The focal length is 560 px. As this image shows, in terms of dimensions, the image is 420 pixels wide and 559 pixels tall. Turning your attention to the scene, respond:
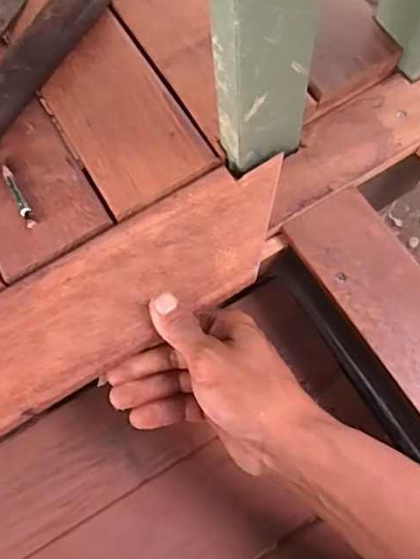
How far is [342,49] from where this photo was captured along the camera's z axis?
0.453 m

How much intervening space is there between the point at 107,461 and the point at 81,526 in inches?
2.05

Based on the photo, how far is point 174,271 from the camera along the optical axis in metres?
0.398

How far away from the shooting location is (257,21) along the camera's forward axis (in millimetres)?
296

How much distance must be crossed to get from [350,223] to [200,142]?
12.9 centimetres

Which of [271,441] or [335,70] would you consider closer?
[271,441]

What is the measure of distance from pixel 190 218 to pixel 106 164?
0.081 meters

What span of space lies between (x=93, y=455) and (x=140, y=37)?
1.165ft

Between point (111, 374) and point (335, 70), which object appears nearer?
point (111, 374)

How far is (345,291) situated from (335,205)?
6.7cm

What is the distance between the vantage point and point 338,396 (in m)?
0.479

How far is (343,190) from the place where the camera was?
428 mm

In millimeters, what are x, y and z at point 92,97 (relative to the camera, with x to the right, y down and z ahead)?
(-95, -148, 449)

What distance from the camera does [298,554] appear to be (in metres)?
0.435

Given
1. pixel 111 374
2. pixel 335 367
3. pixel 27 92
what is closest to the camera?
pixel 111 374

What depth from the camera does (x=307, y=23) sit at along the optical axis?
12.78 inches

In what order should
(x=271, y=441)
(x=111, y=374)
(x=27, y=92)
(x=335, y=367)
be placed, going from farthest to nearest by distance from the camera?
(x=335, y=367)
(x=27, y=92)
(x=111, y=374)
(x=271, y=441)

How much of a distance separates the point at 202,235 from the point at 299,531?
0.237m

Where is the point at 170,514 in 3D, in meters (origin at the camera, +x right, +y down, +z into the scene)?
(-0.032, 0.186, 0.453)

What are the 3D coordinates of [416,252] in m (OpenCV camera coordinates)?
(0.403, -0.054, 1.109)

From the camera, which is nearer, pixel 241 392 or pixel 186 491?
pixel 241 392

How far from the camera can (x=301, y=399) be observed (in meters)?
0.342

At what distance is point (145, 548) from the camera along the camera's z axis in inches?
17.60
